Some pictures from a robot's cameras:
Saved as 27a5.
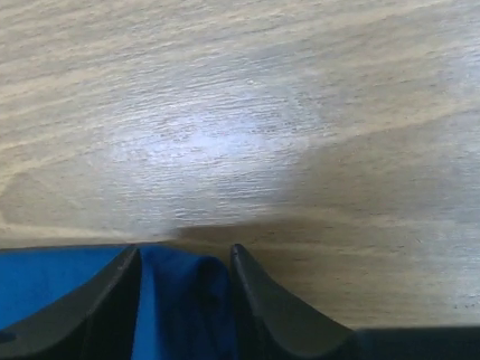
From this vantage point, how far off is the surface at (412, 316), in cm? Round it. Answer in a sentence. Its depth is about 14 cm.
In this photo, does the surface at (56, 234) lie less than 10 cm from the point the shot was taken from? No.
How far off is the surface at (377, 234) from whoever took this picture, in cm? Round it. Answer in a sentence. That's 14 cm.
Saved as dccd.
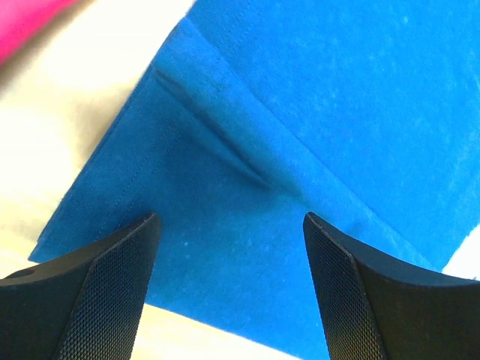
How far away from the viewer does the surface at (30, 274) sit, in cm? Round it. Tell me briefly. 8 cm or so.
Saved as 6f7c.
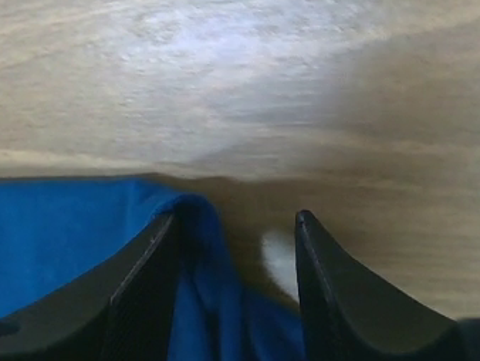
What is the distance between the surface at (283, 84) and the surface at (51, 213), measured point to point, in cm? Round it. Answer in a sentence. My estimate is 8 cm.
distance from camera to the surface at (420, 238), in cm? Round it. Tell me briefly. Maybe 14 cm.
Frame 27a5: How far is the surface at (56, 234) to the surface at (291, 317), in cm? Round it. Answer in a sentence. It's about 13 cm.
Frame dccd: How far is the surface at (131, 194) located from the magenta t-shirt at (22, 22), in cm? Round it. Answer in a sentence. My estimate is 8 cm.
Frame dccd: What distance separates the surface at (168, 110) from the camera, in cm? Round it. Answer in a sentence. It's 14 cm away.
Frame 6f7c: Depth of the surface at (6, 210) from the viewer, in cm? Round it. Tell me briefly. About 18 cm.
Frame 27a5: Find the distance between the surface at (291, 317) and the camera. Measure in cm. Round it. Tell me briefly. Roughly 8 cm from the viewpoint.
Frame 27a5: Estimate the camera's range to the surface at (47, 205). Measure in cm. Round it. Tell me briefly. About 18 cm.
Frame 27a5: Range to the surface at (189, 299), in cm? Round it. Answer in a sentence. Its depth is about 15 cm.
